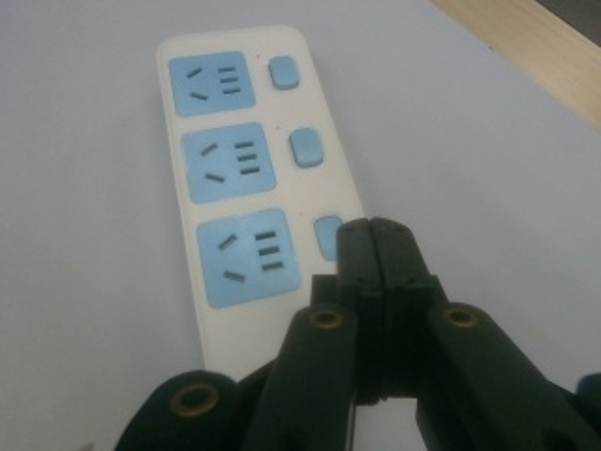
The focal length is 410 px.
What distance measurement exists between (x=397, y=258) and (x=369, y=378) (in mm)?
27

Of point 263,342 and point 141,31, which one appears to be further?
point 141,31

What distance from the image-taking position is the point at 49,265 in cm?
18.2

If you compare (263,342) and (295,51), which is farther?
(295,51)

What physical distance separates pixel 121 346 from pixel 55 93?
135 millimetres

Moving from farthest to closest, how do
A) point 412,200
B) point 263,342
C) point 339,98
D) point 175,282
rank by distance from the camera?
1. point 339,98
2. point 412,200
3. point 175,282
4. point 263,342

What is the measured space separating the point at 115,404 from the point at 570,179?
0.244m

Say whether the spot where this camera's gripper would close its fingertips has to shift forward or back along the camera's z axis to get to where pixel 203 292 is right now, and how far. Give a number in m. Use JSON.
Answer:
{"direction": "forward", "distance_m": 0.039}

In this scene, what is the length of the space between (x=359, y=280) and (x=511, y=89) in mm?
211

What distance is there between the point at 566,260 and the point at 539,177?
47 mm

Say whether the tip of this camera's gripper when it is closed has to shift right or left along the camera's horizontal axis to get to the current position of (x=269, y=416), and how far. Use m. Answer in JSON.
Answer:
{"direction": "left", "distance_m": 0.022}

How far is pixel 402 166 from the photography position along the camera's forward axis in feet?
0.689

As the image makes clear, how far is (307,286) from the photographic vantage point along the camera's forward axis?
0.501 feet

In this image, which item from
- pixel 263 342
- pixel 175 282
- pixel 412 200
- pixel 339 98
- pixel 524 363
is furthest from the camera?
pixel 339 98

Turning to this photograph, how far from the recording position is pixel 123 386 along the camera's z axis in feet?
0.540

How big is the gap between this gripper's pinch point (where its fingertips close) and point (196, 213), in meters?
0.078

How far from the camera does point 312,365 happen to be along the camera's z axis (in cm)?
6.2

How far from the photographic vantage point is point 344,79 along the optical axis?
0.755 ft

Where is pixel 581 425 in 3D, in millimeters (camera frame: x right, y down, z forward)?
(35, 25, 47)

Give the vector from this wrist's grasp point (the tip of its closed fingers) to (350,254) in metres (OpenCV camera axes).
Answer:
(-0.006, 0.000, -0.017)

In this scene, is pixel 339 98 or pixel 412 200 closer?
pixel 412 200

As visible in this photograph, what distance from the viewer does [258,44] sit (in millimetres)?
199

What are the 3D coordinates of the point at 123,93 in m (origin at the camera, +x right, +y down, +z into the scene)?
(-0.091, -0.069, 0.219)

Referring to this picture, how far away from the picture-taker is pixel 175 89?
0.606 ft

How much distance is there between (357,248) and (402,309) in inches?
0.85

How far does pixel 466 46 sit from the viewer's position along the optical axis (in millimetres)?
247

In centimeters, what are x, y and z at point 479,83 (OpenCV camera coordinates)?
(10.8, -8.5, 23.5)
